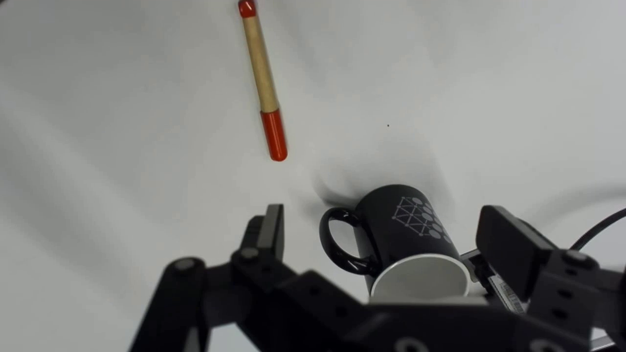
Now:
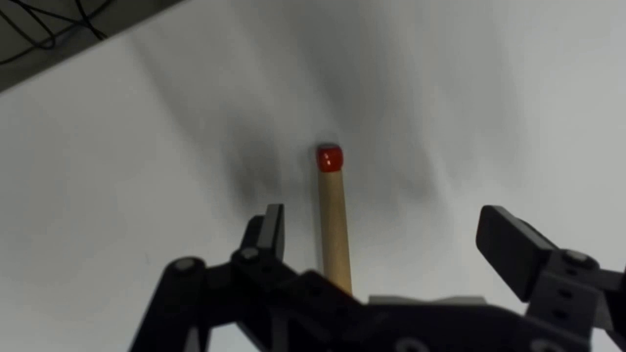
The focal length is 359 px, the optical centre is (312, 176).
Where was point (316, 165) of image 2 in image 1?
[238, 13]
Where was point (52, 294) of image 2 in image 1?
[88, 112]
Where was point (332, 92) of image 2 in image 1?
out of view
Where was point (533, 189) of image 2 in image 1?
[393, 22]
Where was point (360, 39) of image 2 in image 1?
out of view
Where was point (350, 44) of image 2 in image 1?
out of view
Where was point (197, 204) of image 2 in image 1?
[165, 46]
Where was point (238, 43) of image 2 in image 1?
out of view
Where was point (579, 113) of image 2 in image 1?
out of view
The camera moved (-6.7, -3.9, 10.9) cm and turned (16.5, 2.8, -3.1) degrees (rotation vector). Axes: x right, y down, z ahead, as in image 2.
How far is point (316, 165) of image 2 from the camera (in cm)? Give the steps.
Match in image 1: (238, 13)
Lens distortion: small
Without the rotation = (238, 13) rotated by (-16.5, -2.8, 3.1) degrees = (232, 121)
Disparity in x = 232 - 316 = -84 px
Pixels from centre = 232 - 312 = -80 px
Depth = (focal length · move right - pixels from centre · move ahead) / disparity = (359 · (-6.7) - (-80) · 10.9) / (-84) = (-2405.3 - (-872)) / (-84) = -1533.3 / (-84) = 18.3 cm
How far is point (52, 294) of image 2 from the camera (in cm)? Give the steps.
Match in image 1: (88, 112)
Lens distortion: small
Without the rotation = (88, 112) rotated by (-16.5, -2.8, 3.1) degrees = (67, 203)
Disparity in y = 203 - 294 = -91 px
Pixels from centre = 203 - 176 = 27 px
Depth = (focal length · move down - pixels from centre · move ahead) / disparity = (359 · (-3.9) - 27 · 10.9) / (-91) = (-1400.1 - 294.3) / (-91) = -1694.4 / (-91) = 18.6 cm
